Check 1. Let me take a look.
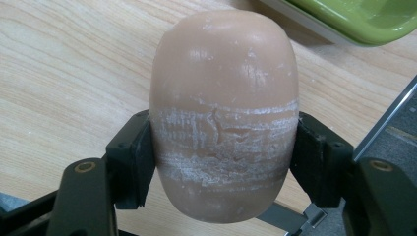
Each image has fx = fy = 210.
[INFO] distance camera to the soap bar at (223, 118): 69 millimeters.
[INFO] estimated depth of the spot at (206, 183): 77 millimeters.
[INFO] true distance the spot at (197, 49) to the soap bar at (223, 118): 23 millimeters.
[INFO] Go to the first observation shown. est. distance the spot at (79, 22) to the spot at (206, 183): 121 millimeters.
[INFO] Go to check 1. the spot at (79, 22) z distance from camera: 126 millimeters.
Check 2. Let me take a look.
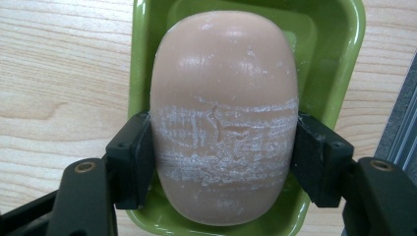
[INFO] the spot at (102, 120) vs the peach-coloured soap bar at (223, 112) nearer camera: The peach-coloured soap bar at (223, 112).
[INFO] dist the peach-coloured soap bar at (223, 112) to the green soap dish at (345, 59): 58 millimeters.
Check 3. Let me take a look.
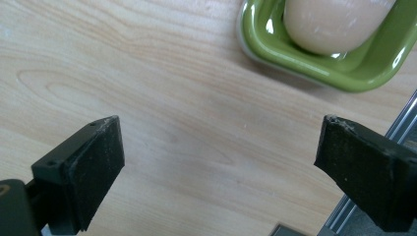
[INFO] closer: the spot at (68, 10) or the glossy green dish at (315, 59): The glossy green dish at (315, 59).
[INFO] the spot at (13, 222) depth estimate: 48 millimeters.
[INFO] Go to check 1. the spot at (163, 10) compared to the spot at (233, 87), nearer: The spot at (233, 87).
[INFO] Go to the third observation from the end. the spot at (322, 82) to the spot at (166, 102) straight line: 117 millimeters.
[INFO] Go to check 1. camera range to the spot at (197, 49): 67 millimeters.
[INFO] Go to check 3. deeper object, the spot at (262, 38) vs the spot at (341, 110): The spot at (341, 110).
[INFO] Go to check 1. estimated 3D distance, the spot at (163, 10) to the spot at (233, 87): 86 millimeters.
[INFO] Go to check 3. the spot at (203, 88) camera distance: 158 millimeters.
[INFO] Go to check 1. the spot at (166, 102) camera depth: 72 millimeters.
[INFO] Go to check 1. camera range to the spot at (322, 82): 144 millimeters.
